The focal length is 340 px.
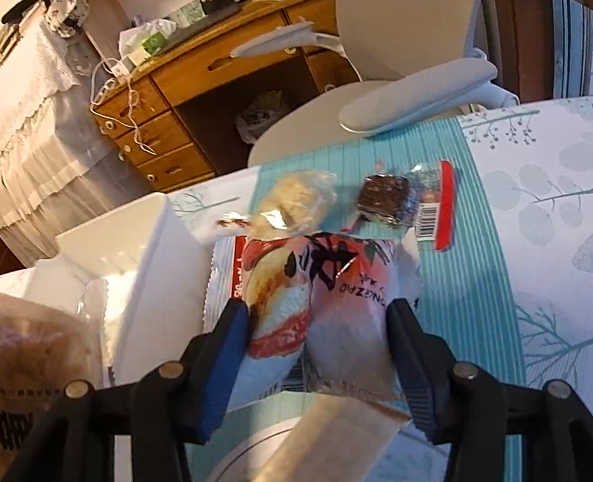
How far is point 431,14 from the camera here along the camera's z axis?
0.44 meters

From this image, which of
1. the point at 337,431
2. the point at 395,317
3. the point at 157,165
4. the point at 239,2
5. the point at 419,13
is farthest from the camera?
the point at 157,165

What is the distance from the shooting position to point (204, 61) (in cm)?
89.2

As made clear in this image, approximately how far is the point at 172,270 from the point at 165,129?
102.3cm

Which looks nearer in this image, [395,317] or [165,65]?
[395,317]

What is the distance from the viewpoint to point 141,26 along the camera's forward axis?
1060 millimetres

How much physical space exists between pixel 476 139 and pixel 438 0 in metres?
0.33

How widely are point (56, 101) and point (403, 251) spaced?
4.767ft

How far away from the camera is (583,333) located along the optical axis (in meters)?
0.15

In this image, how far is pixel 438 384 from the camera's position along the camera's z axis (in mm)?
72

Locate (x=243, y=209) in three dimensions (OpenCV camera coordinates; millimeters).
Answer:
(-57, -34, 358)

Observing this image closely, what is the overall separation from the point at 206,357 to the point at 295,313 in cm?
3.7

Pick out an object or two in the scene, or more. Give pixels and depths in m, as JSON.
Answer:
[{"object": "brown flat packet", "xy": [322, 459], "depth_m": 0.168}, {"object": "red-and-white pastry packet", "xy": [322, 296], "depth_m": 0.119}]

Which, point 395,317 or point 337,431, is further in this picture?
point 337,431

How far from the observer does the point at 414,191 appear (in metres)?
0.27

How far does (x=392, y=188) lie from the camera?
0.872 feet

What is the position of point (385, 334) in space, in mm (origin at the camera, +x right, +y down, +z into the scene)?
(30, 33, 109)

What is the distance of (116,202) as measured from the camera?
1.29 meters
